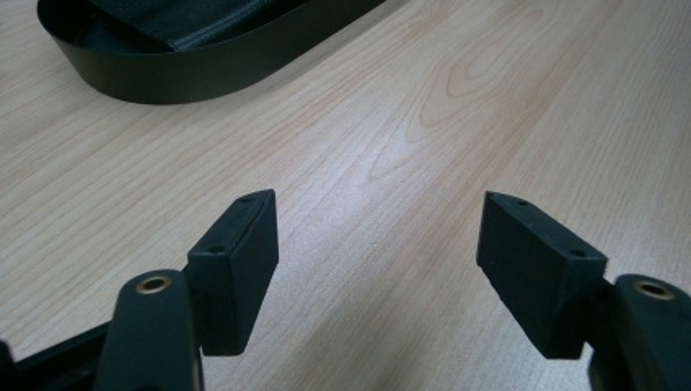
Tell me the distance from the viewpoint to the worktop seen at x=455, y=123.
about 188 mm
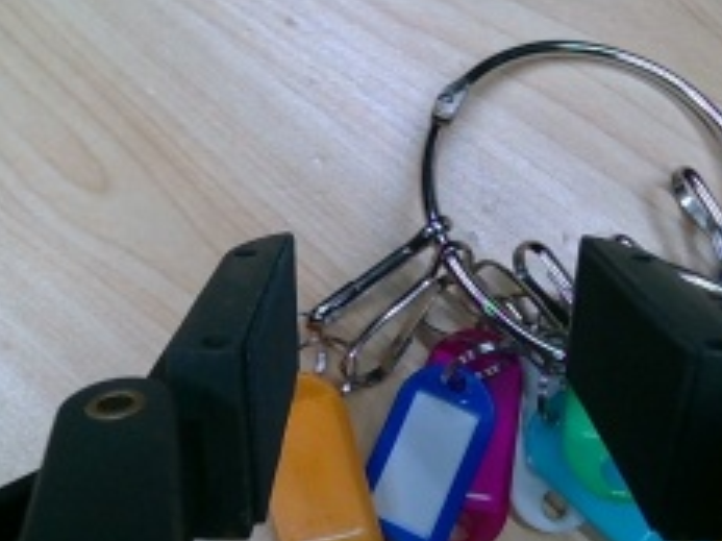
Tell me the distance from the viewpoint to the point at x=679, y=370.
about 71 mm
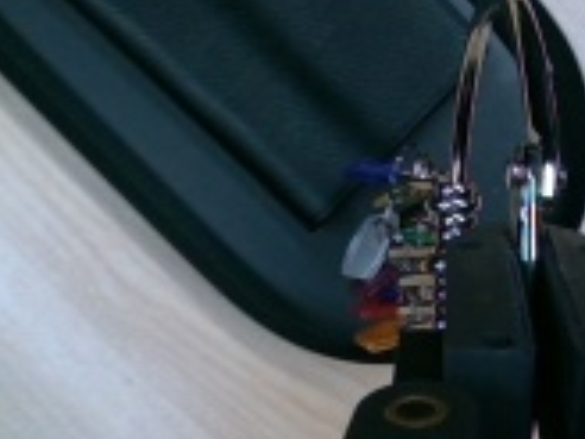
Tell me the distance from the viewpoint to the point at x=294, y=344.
about 303 mm
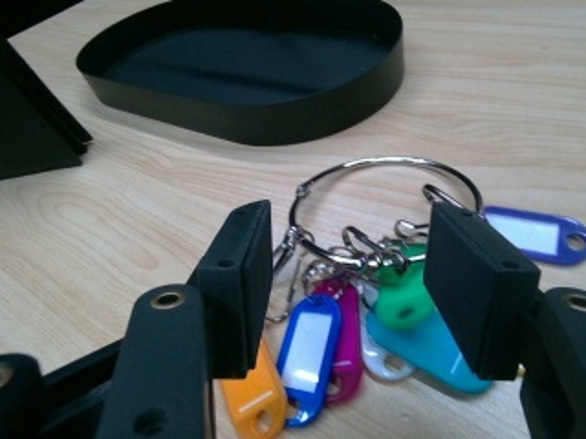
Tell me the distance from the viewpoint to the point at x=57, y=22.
about 541 mm
